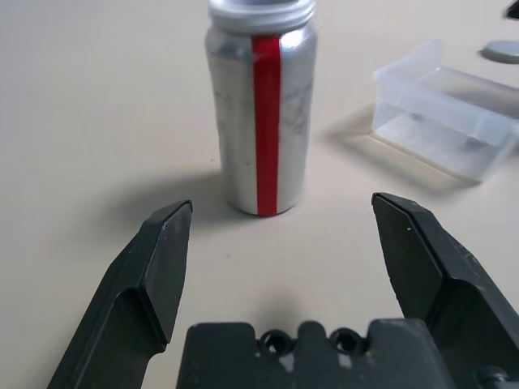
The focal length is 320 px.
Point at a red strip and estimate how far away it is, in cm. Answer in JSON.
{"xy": [265, 46], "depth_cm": 12.9}
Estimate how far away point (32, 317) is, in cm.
14.9
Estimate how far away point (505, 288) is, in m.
0.159
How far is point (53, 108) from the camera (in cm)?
28.9
